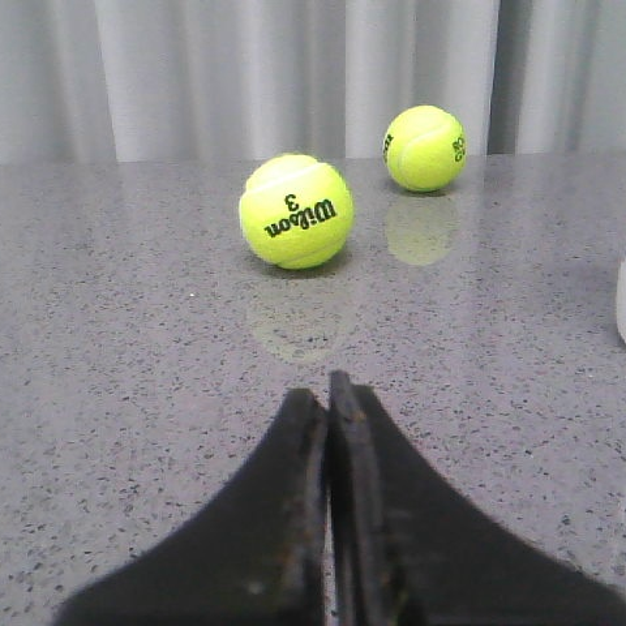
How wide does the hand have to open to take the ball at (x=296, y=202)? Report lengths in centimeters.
approximately 6.7 centimeters
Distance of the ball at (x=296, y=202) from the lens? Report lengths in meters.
approximately 0.359 meters
